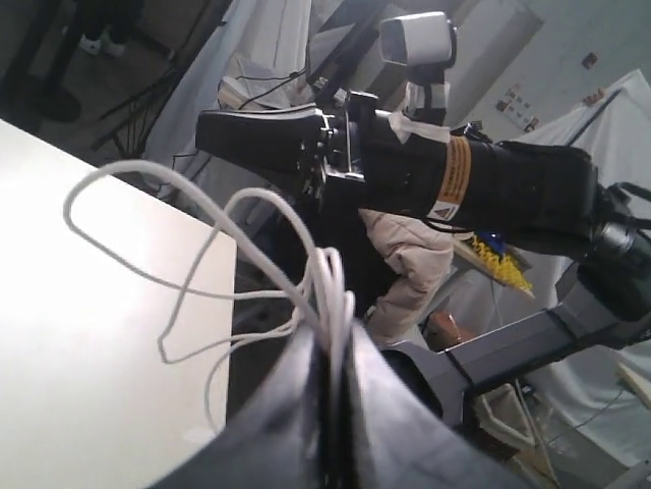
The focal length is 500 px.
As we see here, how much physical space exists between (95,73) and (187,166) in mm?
1397

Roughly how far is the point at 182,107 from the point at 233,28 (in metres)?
0.386

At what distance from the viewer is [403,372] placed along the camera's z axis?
44.9 cm

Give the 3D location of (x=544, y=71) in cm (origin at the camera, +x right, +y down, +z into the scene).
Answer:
(208.0, -140.6, 475.1)

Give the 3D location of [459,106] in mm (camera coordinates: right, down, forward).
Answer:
(1313, -1111, 4860)

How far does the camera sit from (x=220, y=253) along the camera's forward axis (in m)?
0.765

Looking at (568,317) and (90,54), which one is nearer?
(568,317)

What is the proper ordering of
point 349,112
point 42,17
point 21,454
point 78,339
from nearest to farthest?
point 349,112 → point 21,454 → point 78,339 → point 42,17

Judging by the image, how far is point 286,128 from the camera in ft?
0.975

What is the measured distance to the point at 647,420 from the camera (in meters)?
2.074

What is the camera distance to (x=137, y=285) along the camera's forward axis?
59.8cm

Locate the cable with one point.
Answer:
(198,207)

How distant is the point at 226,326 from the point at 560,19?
4938 mm

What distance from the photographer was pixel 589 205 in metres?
0.331

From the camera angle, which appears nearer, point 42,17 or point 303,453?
point 303,453

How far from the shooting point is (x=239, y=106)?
1.497 m

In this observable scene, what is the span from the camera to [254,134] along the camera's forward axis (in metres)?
0.297

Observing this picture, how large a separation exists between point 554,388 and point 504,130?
3403 mm
